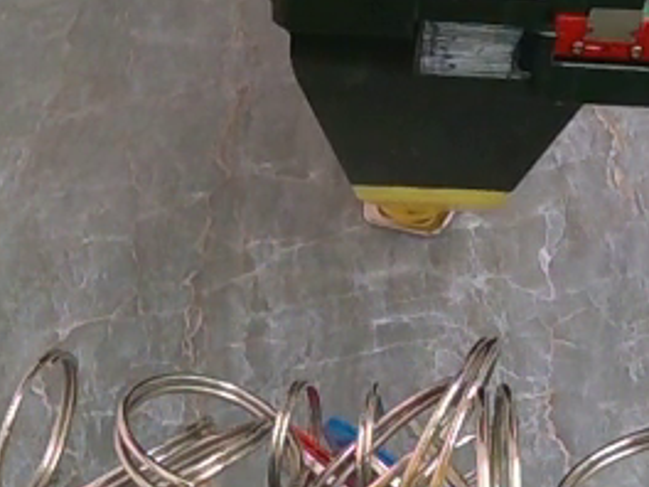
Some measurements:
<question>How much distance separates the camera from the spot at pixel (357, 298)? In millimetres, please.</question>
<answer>It's roughly 248 mm from the lens.</answer>
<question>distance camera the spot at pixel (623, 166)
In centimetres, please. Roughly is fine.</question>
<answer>That's 25 cm.</answer>
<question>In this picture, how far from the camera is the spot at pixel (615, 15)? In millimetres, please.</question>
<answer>150 mm, roughly.</answer>
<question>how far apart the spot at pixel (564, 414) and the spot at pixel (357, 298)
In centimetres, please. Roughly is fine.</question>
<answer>Just about 6 cm.</answer>
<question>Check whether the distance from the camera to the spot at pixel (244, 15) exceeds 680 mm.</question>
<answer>No</answer>
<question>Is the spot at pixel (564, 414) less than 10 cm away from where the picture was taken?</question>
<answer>No</answer>
